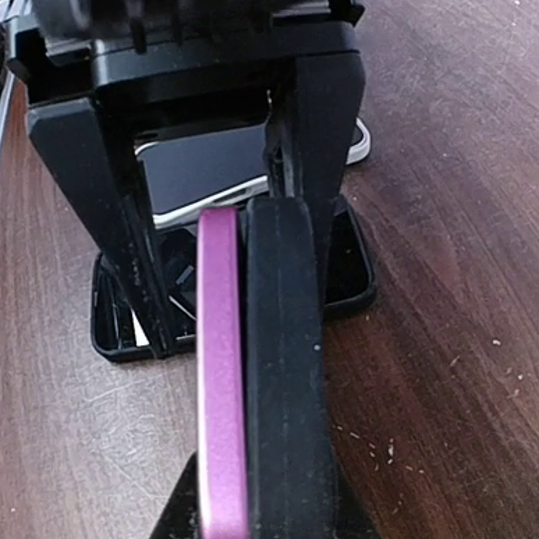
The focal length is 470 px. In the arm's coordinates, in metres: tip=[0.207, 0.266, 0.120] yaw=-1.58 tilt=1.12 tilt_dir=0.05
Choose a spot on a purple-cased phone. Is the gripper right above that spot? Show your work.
Purple-cased phone: at (223, 520)
Where the gripper would land: (270, 476)
Offset right in the picture ≈ -0.003 m
Offset up in the picture ≈ -0.013 m
Picture right, in the arm's axes = (cos(yaw), sin(yaw)) = (cos(-1.58), sin(-1.58)) = (-0.009, -1.000)
Picture up, in the arm's axes = (-sin(yaw), cos(yaw)) = (1.000, -0.009)
Move = offset right × picture right + offset up × picture up = -0.003 × (-0.009, -1.000) + (-0.013) × (1.000, -0.009) = (-0.013, 0.003) m
New position = tip + move = (0.207, 0.266) + (-0.013, 0.003) = (0.194, 0.269) m
Length of the move = √((-0.013)² + 0.003²) = 0.013 m
Lined up (within 0.02 m)? 0.013 < 0.02, so yes
